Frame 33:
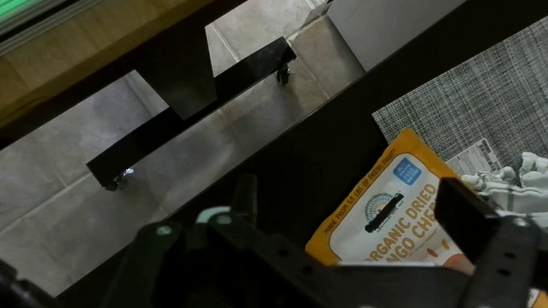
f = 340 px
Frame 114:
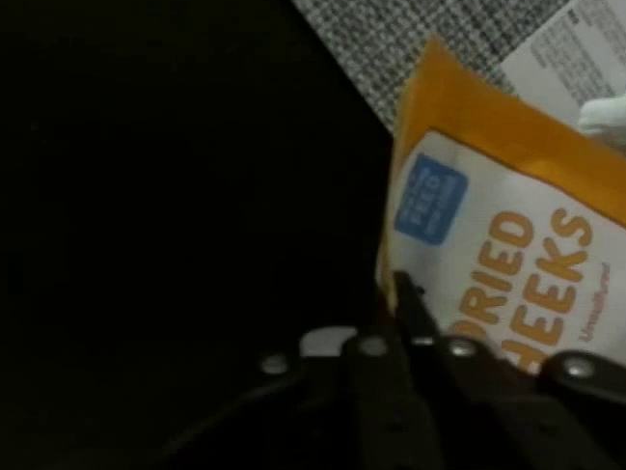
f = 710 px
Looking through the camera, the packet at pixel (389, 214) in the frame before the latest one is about 29.9 cm away.
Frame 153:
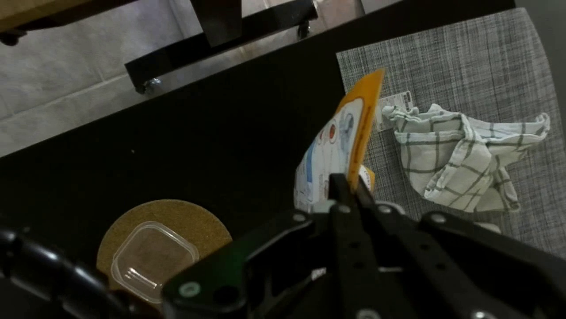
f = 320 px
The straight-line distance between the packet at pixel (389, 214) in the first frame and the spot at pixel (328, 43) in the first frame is 88.5 cm.
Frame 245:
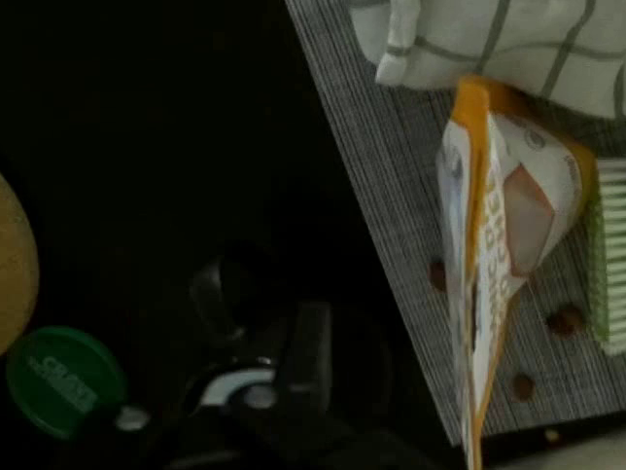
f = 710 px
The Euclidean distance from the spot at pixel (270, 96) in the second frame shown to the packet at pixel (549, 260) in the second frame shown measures 7.9 cm.
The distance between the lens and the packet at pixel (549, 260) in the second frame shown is 17.7 cm.
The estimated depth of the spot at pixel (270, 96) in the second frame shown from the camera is 17.8 cm.
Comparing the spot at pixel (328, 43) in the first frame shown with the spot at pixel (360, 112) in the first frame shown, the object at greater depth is the spot at pixel (328, 43) in the first frame shown.
